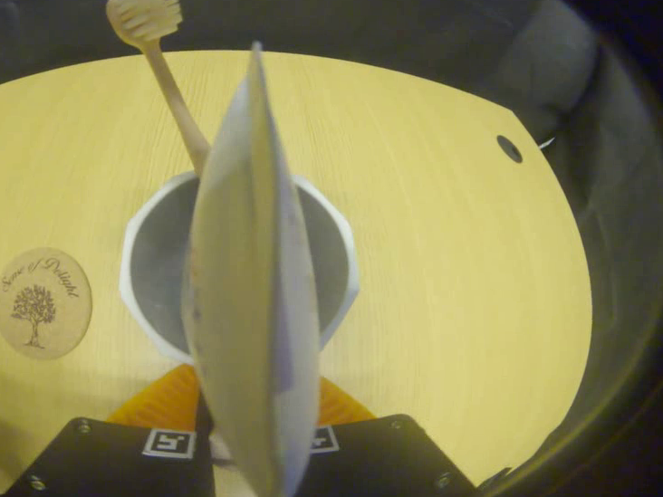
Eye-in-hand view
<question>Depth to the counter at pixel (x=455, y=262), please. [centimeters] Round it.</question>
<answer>Roughly 23 cm.</answer>
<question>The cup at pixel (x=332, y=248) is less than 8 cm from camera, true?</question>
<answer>No.</answer>
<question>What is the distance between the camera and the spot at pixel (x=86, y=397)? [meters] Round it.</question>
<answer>I'd say 0.11 m.</answer>
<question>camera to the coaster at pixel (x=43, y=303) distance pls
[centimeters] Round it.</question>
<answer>11 cm or so.</answer>
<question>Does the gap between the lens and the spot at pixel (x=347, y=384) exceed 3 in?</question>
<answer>Yes.</answer>
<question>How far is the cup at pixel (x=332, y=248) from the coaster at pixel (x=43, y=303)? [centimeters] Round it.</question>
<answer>I'd say 18 cm.</answer>
